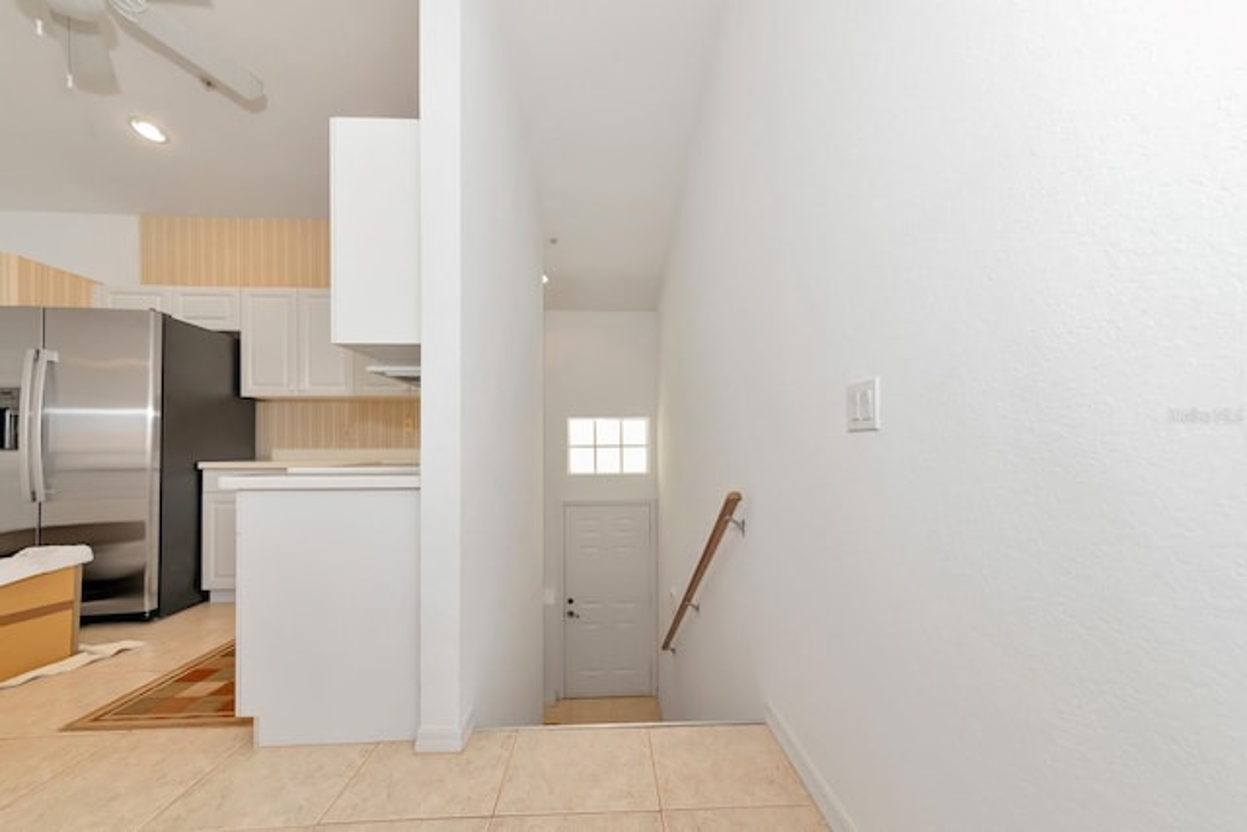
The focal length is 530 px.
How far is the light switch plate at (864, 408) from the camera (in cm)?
122.4
